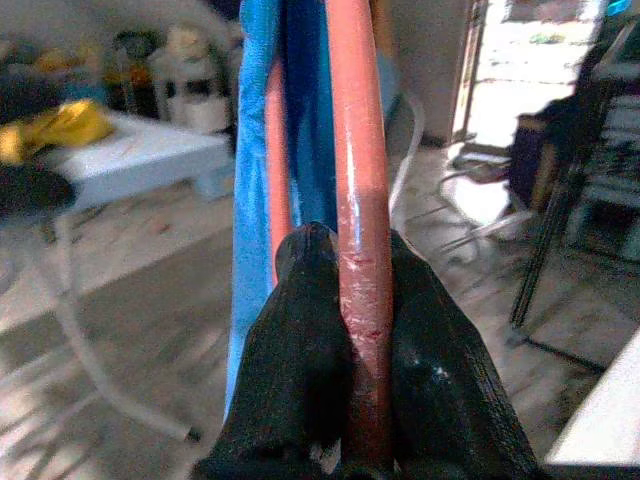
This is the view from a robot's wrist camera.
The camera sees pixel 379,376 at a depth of 2.5 inches.
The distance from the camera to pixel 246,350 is 2.4 inches.
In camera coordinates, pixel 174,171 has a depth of 23.9 inches.
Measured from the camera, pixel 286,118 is 5.1 inches away.
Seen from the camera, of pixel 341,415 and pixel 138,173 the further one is pixel 138,173.
